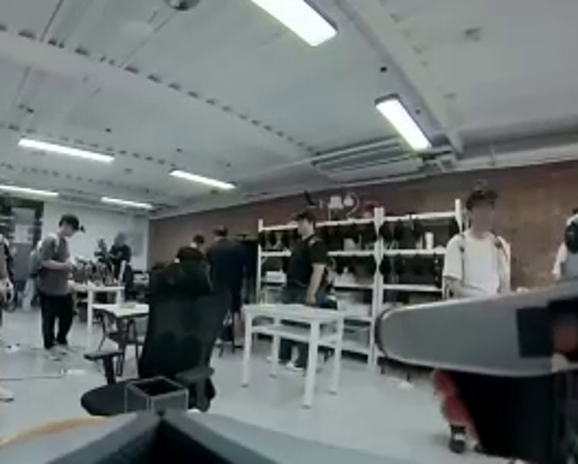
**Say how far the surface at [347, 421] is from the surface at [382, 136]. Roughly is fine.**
approximately 324 cm

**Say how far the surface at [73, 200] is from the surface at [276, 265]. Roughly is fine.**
approximately 323 cm

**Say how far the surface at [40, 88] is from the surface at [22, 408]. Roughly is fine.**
approximately 281 cm

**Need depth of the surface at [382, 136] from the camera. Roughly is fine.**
approximately 428 cm

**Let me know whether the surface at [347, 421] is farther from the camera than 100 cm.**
yes

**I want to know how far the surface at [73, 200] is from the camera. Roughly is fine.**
approximately 418 cm

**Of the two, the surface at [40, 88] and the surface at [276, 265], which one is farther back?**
the surface at [276, 265]

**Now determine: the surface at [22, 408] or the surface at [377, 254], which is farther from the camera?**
the surface at [377, 254]

